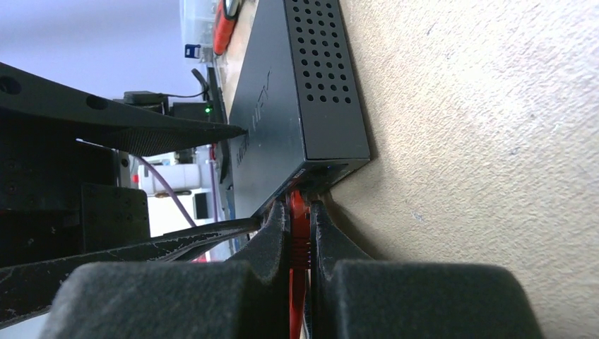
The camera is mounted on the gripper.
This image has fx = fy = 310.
The red plug at x=299, y=229 appears at a camera distance of 11 centimetres.
Of the spot at pixel x=412, y=55 and the spot at pixel x=246, y=131, the one with the larger depth is the spot at pixel x=246, y=131.
The distance from the spot at pixel x=246, y=131 to the red plug at x=299, y=229 is 10 centimetres.
The spot at pixel x=431, y=39 is at a depth of 9 centimetres.
From the lens, the spot at pixel x=518, y=30 is about 6 centimetres away.
The distance from the camera to the spot at pixel x=552, y=262 comes out to 6 centimetres.
